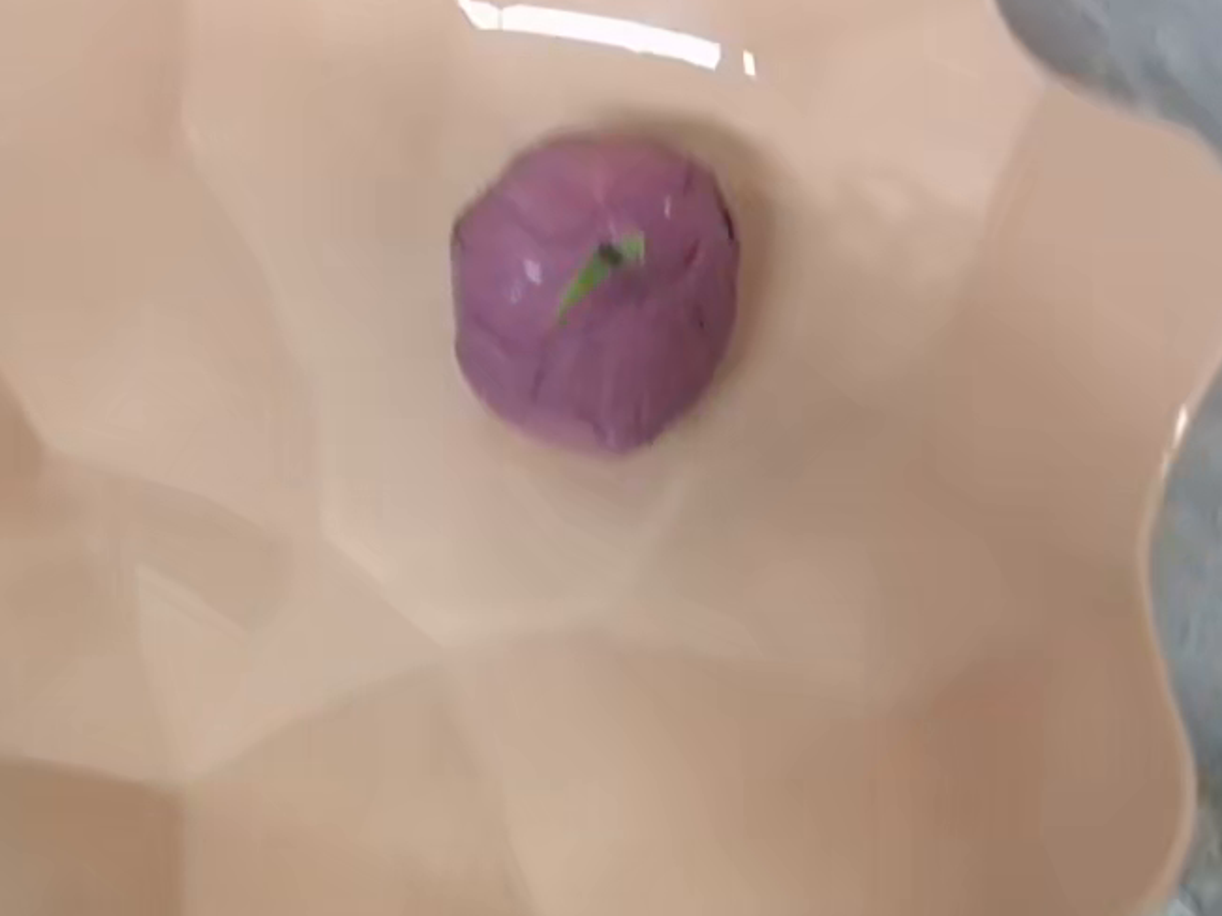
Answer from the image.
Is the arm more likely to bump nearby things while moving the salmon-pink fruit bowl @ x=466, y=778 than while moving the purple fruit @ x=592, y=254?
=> Yes.
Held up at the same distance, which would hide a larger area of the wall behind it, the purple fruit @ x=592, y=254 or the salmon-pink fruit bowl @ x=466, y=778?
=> The salmon-pink fruit bowl.
